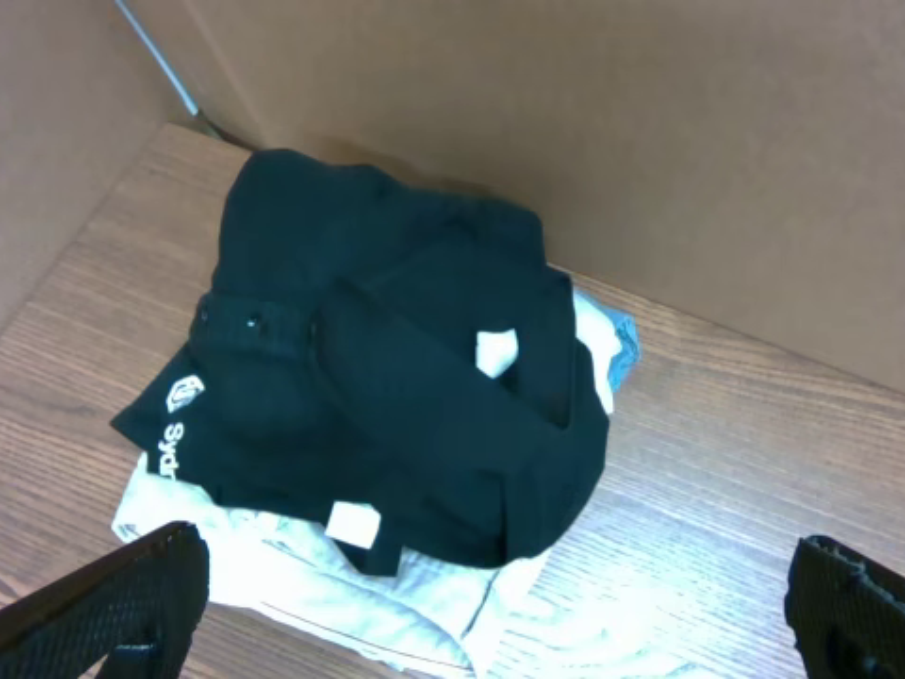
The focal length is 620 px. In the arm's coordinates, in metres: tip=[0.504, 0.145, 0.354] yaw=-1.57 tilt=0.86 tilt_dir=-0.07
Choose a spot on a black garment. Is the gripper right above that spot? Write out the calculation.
Black garment: pixel (387, 378)
Where the gripper would land: (457, 589)
Gap right in the picture ~ -0.041 m
Gap up in the picture ~ 0.102 m
Picture right, in the arm's axes = (cos(yaw), sin(yaw)) = (cos(-1.57), sin(-1.57)) = (0.001, -1.000)
Picture up, in the arm's axes = (-sin(yaw), cos(yaw)) = (1.000, 0.001)
Move = gap right * picture right + gap up * picture up = -0.041 * (0.001, -1.000) + 0.102 * (1.000, 0.001) = (0.102, 0.041) m
Target = tip + move = (0.504, 0.145) + (0.102, 0.041) = (0.606, 0.186) m
Distance to move = sqrt(0.102**2 + 0.041**2) = 0.110 m
Lined up (within 0.02 m)? 0.110 >= 0.02, so no
